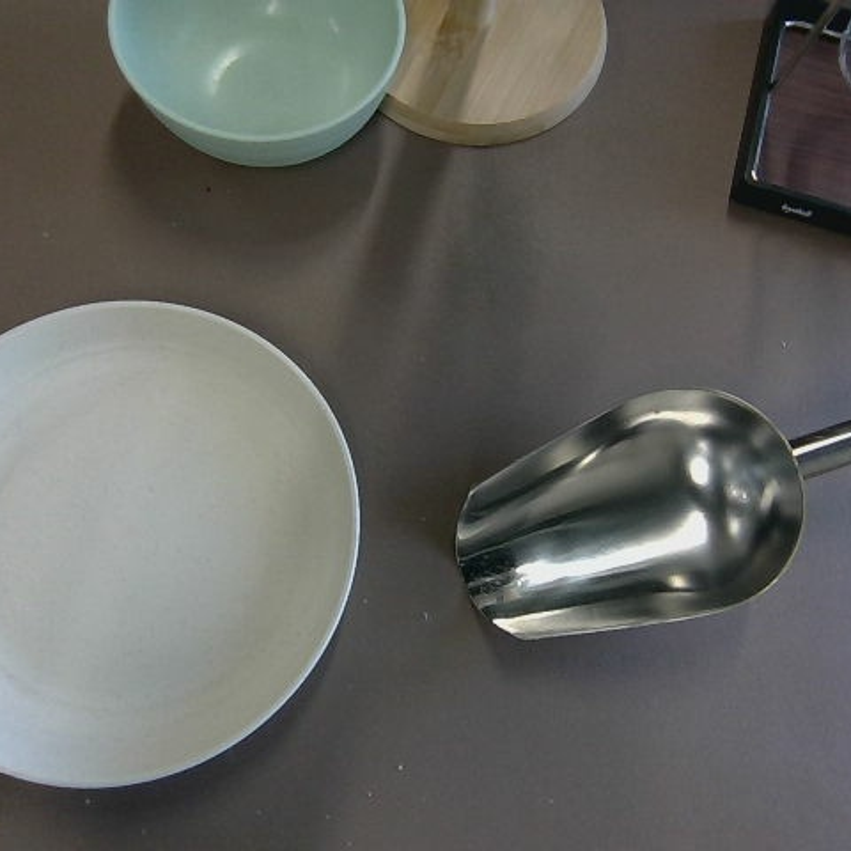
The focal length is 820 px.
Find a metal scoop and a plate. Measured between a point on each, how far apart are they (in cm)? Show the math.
Metal scoop: pixel (658, 515), depth ≈ 35.8 cm
Plate: pixel (117, 515), depth ≈ 36.6 cm
Gap in the image plane ≈ 23.9 cm
Depth gap = 36.6 − 35.8 = 0.8 cm
Straight-line distance = √(gap in the image plane² + depth gap²) = √(23.9² + 0.8²) = 23.9 cm
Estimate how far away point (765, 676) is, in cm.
37.0
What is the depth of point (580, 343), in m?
0.409
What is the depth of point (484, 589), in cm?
36.3
